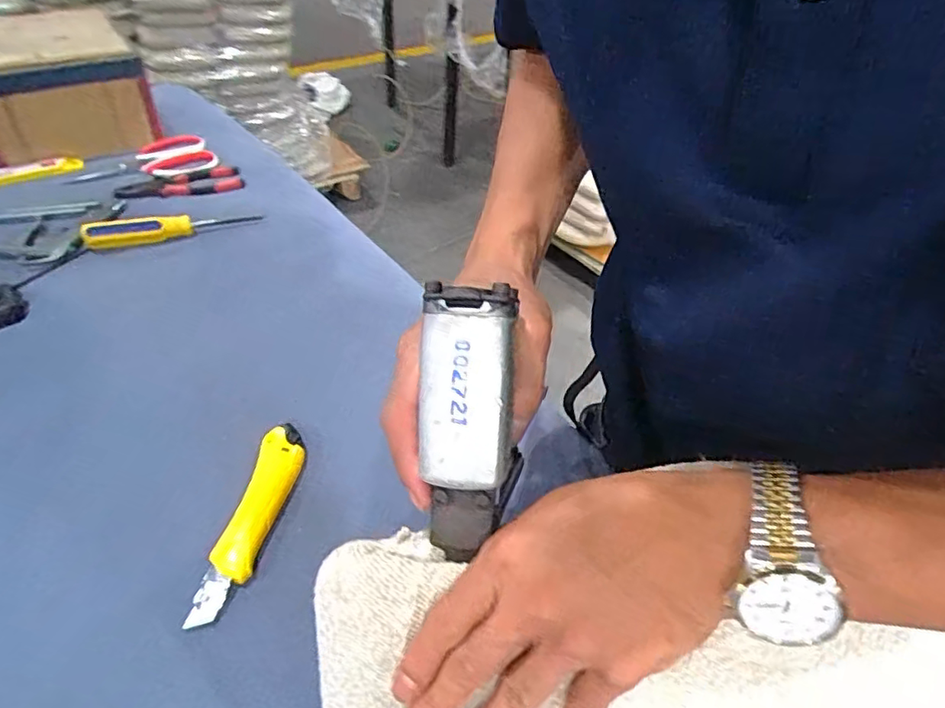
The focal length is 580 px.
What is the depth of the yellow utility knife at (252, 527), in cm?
45.9
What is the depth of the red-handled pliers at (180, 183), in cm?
76.2
